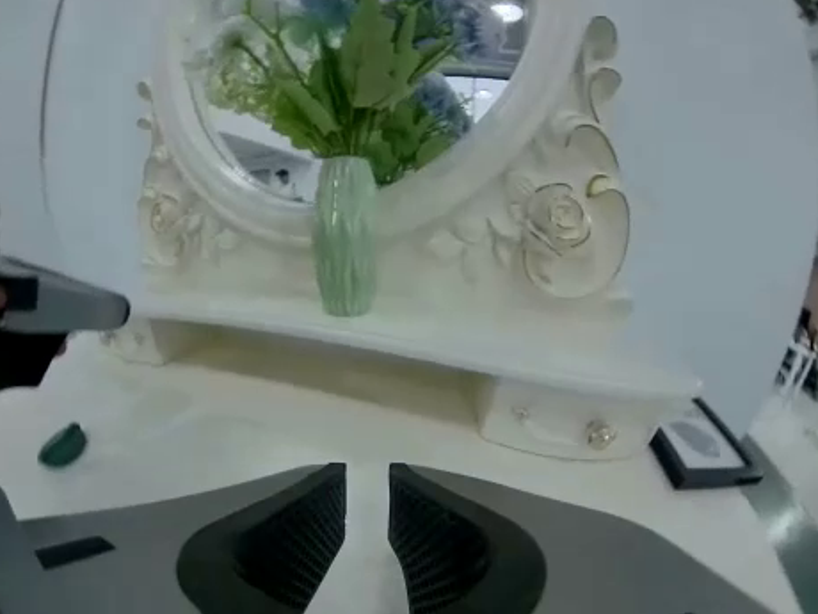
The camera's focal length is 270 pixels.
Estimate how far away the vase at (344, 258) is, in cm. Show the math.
Actual size ~ 12.3 cm
Edge pixels: (344, 157), (344, 315)
Size in the image = 315 - 157 = 158 px
Depth = focal length * actual size / size in the image = 270 * 12.3 / 158 = 21.0 cm
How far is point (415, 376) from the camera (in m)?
0.31
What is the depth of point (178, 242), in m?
0.34
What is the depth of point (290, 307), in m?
0.25
